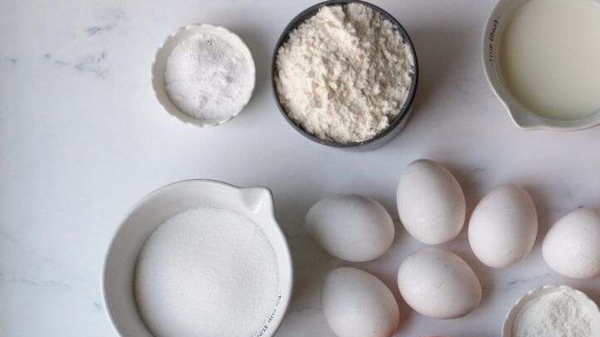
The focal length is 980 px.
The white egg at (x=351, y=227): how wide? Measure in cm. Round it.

around 4 cm

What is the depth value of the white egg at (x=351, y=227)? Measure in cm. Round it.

around 61 cm

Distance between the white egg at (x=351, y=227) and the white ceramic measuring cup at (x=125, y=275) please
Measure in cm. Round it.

around 14 cm

